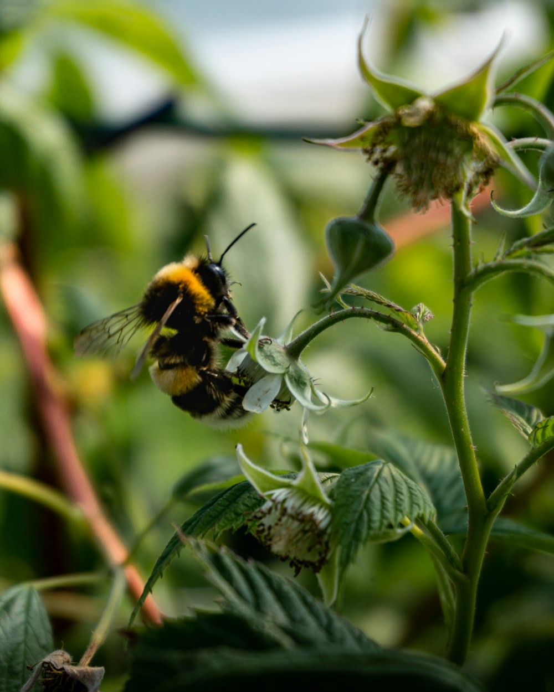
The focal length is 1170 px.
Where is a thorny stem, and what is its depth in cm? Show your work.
Pixel: (465, 438)
Opposite edges: (458, 196), (462, 663)
Size in the image = sqrt((462 - 458)**2 + (663 - 196)**2) = 467 px
True size ~ 5.4 cm
Distance = focal length * true size / size in the image = 1170 * 5.4 / 467 = 13.5 cm
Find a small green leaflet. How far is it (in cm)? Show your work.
Pixel: (375, 506)
Opposite edges: (334, 533), (413, 481)
Size in the image = sqrt((413 - 334)**2 + (533 - 481)**2) = 95 px
True size ~ 1.0 cm
Distance = focal length * true size / size in the image = 1170 * 1.0 / 95 = 12.3 cm
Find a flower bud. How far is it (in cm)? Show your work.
Pixel: (355, 249)
Opposite edges: (326, 301), (373, 222)
Size in the image = sqrt((373 - 326)**2 + (301 - 222)**2) = 92 px
True size ~ 1.0 cm
Distance = focal length * true size / size in the image = 1170 * 1.0 / 92 = 12.7 cm
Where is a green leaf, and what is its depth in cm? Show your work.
Pixel: (277, 603)
Opposite edges: (193, 547), (376, 649)
Size in the image = sqrt((376 - 193)**2 + (649 - 547)**2) = 210 px
True size ~ 2.3 cm
Distance = focal length * true size / size in the image = 1170 * 2.3 / 210 = 12.8 cm
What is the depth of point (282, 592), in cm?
12.9
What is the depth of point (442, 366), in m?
0.135
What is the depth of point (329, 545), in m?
0.133
